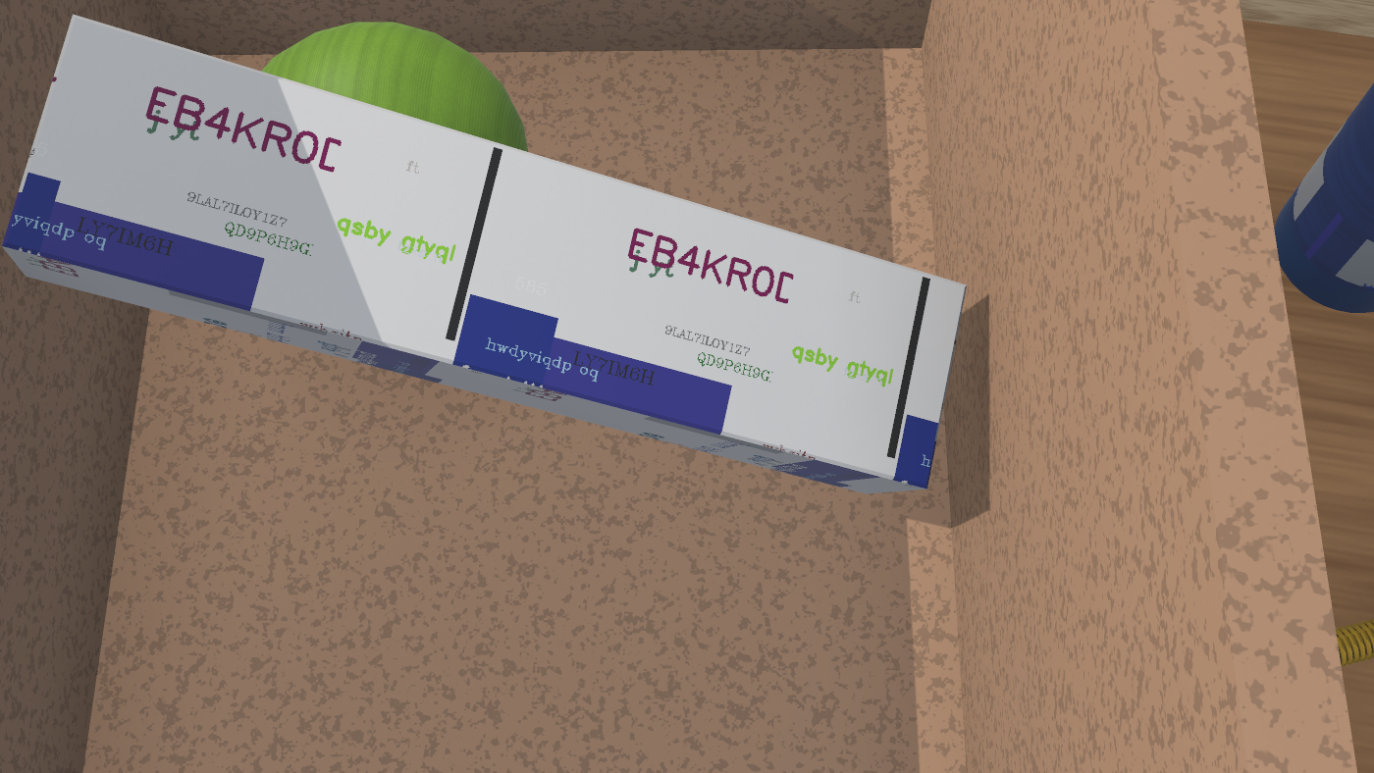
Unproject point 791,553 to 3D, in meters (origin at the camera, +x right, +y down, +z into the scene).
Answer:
(0.029, 0.046, 0.417)

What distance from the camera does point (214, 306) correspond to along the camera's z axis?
1.021ft

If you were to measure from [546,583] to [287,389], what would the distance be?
97mm

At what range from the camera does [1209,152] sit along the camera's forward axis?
21.4 centimetres

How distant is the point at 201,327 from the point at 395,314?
156mm

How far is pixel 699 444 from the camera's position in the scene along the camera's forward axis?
357 millimetres

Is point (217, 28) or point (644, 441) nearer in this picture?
point (644, 441)

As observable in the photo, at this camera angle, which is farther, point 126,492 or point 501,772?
point 126,492

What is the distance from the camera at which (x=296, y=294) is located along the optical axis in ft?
1.014

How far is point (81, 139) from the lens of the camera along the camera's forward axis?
11.82 inches

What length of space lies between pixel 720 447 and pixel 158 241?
0.132 metres

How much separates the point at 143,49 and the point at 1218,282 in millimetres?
215

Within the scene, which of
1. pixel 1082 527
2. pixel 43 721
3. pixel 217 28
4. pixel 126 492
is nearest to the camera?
pixel 1082 527

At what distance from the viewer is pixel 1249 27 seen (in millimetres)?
479

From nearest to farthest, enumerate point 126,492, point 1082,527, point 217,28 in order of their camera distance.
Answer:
point 1082,527
point 126,492
point 217,28

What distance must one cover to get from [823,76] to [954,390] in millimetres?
120

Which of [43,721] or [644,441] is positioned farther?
[644,441]

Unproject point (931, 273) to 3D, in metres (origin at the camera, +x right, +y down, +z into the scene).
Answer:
(0.073, -0.034, 0.447)

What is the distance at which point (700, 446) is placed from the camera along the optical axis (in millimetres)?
360

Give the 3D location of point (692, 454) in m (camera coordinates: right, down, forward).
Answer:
(0.002, 0.019, 0.429)

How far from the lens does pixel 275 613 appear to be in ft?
1.360

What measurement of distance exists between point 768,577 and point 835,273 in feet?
0.350

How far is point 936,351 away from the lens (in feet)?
1.145
